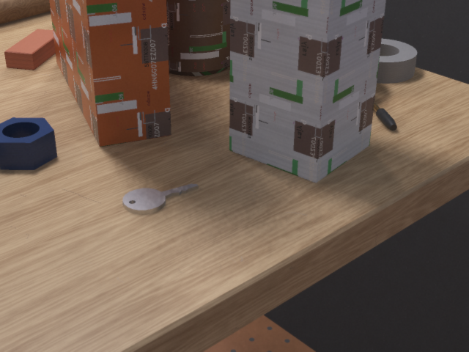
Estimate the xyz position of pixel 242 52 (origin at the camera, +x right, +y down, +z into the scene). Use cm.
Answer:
(0.5, -7.9, 46.2)

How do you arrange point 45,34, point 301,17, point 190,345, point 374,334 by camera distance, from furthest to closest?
point 374,334
point 45,34
point 301,17
point 190,345

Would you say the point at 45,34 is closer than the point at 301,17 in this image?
No

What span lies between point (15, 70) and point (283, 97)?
0.952 ft

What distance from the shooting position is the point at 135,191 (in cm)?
44.9

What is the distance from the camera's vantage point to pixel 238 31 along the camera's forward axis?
1.501ft

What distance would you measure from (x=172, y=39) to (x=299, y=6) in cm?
20.7

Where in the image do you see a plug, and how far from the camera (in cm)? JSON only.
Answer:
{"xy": [385, 118], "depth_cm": 53.8}

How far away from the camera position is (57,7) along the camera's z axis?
0.582 metres

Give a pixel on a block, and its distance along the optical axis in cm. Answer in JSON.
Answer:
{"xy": [31, 50], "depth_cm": 63.2}

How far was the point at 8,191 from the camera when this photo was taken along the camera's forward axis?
45.4 cm

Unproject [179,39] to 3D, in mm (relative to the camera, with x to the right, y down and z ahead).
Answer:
(-46, -115, 605)

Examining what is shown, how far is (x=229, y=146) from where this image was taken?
19.76 inches

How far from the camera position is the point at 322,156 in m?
0.460

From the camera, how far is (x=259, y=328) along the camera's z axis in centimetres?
148.9

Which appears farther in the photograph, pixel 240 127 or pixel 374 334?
pixel 374 334

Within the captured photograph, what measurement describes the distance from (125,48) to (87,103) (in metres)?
0.063

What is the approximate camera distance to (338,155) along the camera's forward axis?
479 millimetres

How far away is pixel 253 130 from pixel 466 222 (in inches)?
26.23
